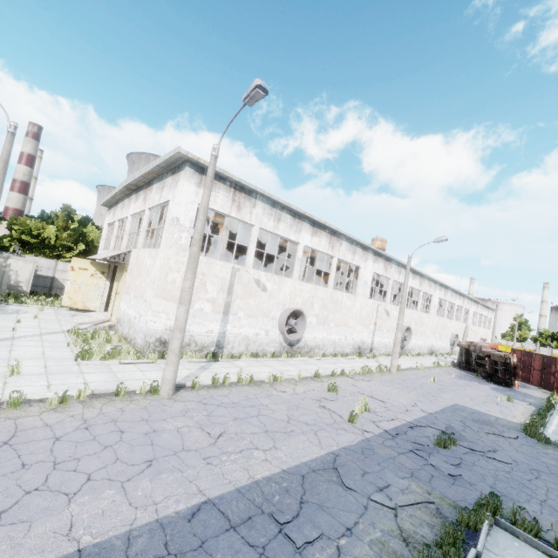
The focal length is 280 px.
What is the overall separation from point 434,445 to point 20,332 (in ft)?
61.7

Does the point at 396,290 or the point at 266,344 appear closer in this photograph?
the point at 266,344

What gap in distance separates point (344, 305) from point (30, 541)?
2178cm

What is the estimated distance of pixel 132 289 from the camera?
16.7 metres

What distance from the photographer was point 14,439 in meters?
5.88

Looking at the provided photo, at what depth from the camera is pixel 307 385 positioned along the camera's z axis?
44.5 feet

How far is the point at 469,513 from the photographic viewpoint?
5797 millimetres

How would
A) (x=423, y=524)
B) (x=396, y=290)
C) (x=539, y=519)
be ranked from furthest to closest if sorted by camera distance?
(x=396, y=290)
(x=539, y=519)
(x=423, y=524)

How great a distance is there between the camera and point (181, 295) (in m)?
9.62

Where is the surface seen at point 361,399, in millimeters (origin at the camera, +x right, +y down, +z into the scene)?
(3654, 5356, 12375)

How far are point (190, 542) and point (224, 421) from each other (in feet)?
13.5

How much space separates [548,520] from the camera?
634cm

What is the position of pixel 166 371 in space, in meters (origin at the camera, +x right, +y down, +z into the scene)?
(-3.77, 3.12, 9.38)

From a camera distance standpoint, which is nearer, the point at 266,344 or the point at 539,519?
the point at 539,519

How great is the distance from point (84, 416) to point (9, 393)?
2.48 m

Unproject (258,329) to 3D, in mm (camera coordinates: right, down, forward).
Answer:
(-1291, 3159, 17578)

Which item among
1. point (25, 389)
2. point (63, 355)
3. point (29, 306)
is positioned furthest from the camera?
point (29, 306)

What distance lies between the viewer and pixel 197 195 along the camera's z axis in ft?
47.0

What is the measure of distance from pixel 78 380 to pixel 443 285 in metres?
42.2

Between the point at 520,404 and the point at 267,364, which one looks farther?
the point at 520,404

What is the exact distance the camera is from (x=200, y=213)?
9852 mm

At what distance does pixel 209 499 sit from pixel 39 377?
7.70 m

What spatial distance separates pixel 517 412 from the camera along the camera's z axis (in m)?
15.6
